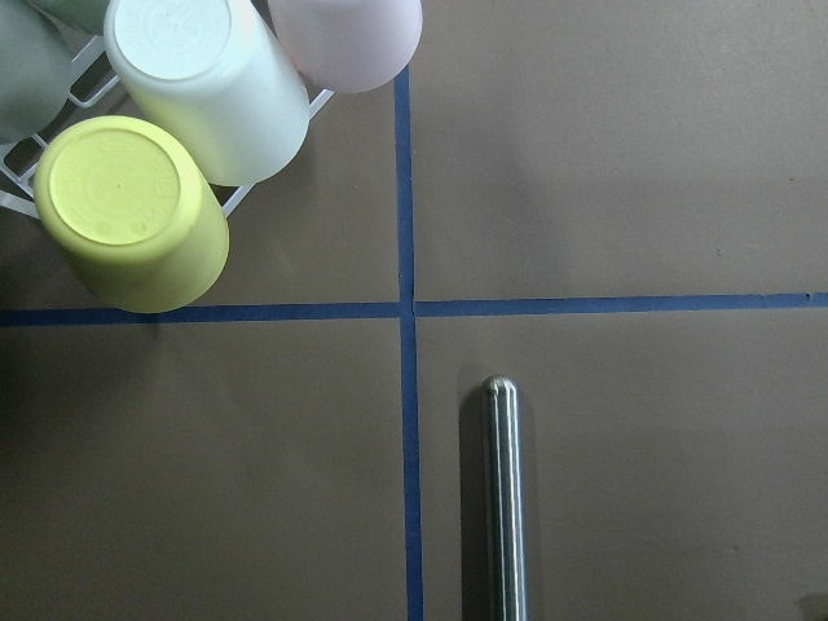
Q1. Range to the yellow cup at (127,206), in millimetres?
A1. 220

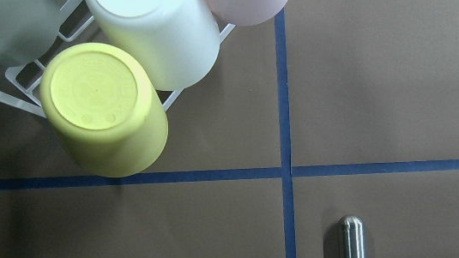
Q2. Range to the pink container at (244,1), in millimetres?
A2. 273

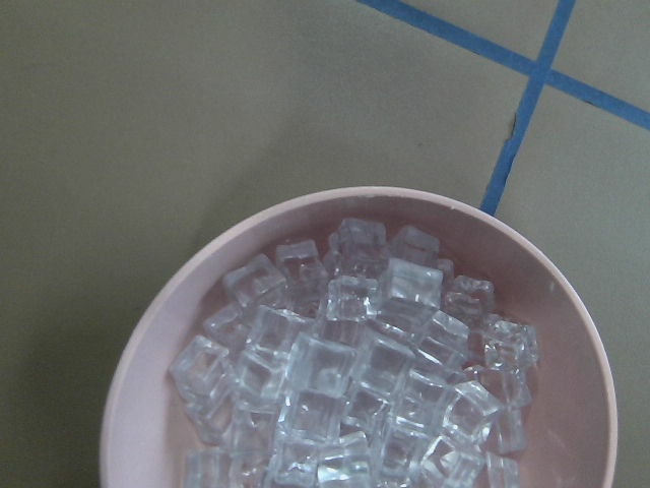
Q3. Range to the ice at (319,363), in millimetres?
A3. 216

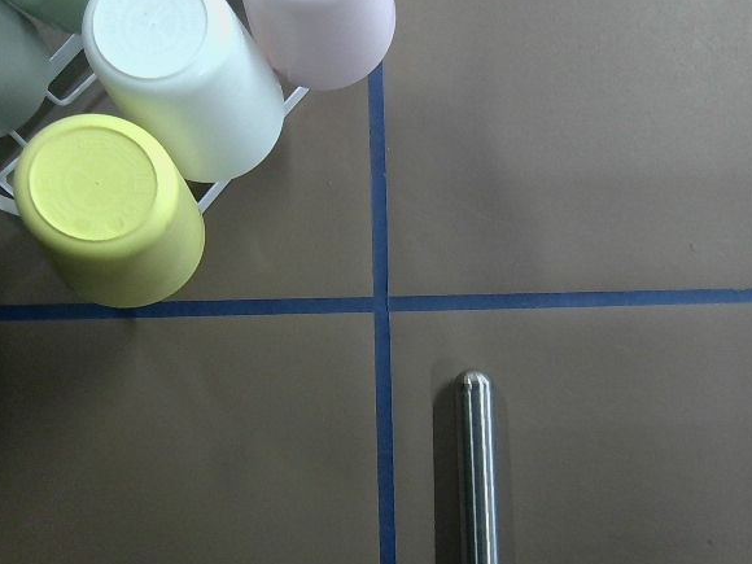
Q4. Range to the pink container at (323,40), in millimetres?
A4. 274

